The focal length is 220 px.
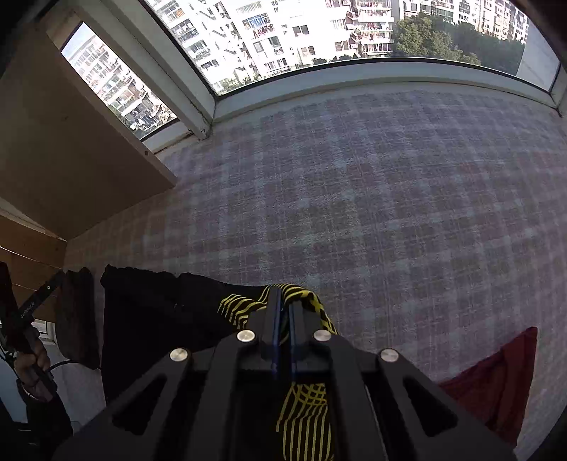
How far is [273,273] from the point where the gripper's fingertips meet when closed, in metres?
0.09

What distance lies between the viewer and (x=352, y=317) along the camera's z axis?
18.4 centimetres

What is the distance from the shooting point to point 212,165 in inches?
11.40

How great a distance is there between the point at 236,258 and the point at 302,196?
9.8 cm

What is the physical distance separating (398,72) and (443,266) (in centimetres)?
28.5

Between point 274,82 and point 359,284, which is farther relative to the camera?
point 274,82

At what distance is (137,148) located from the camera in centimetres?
22.5

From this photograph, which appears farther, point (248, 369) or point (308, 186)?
point (308, 186)

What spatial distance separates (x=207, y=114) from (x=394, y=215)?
0.30 m

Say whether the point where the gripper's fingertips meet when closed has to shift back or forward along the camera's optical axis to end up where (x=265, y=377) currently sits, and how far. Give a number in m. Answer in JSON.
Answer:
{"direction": "back", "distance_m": 0.063}

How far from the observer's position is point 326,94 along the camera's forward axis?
269 mm

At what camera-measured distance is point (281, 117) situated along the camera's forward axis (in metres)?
0.28

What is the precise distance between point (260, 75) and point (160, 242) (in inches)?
11.56

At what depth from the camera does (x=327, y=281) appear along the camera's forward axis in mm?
201

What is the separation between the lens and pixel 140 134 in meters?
0.34

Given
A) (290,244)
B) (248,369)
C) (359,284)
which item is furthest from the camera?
(290,244)

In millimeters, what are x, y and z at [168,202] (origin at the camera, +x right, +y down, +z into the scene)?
(-173, -50, 294)

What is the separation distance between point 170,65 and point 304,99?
0.20m

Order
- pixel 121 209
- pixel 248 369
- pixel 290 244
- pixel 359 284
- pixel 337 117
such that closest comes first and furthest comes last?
pixel 248 369 → pixel 359 284 → pixel 290 244 → pixel 337 117 → pixel 121 209

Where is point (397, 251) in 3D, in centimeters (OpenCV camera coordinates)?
(10.9, 1.5, 18.8)

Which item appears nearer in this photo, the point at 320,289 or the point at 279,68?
the point at 320,289

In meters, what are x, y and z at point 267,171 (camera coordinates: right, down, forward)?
(-0.021, -0.078, 0.258)

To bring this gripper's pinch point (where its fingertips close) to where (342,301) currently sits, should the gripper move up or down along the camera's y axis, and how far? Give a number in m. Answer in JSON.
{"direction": "down", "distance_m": 0.025}

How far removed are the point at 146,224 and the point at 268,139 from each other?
8.87 inches

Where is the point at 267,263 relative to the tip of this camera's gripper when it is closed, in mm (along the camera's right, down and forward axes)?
(-18, -8, 92)

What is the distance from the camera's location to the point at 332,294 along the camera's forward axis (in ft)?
0.64

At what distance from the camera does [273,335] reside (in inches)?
3.18
